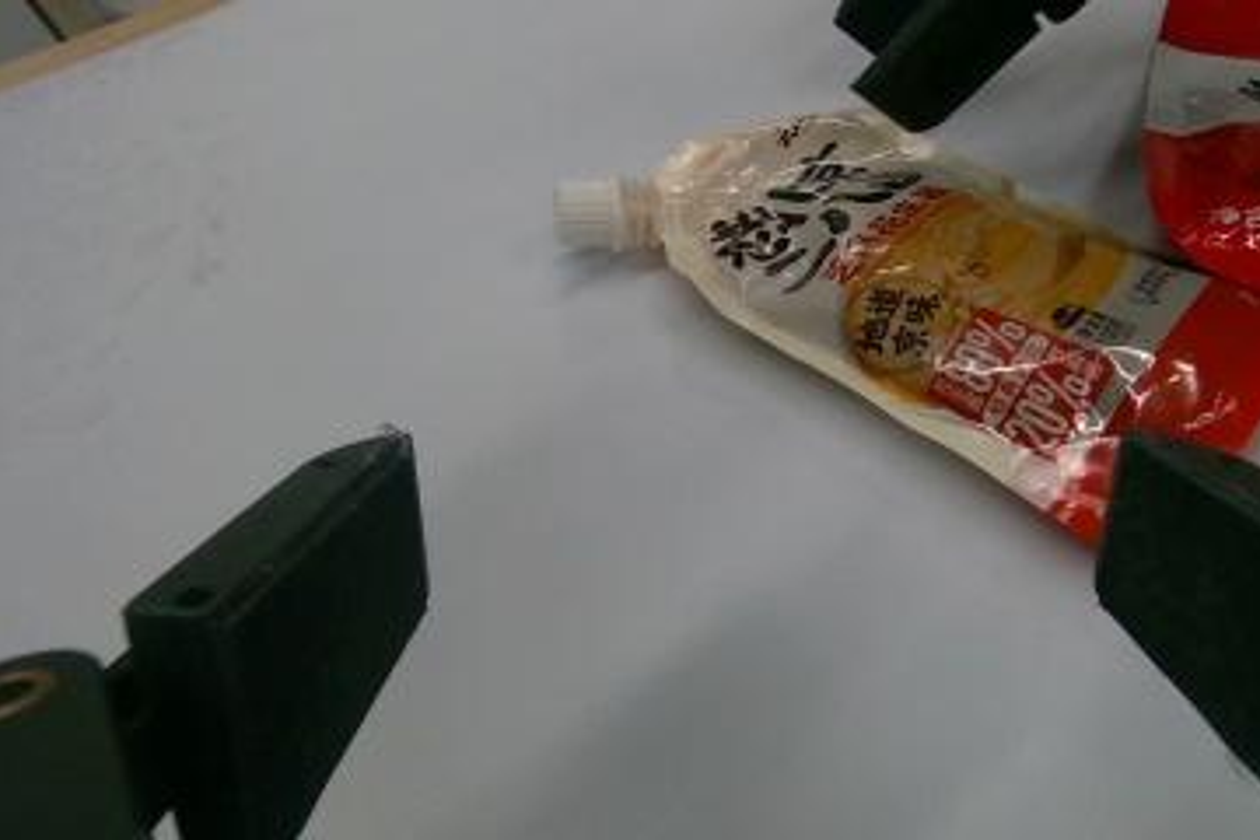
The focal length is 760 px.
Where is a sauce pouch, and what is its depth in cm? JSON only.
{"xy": [1027, 341], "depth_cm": 15.5}
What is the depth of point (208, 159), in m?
0.268
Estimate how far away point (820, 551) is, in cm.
15.5
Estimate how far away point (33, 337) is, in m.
0.222
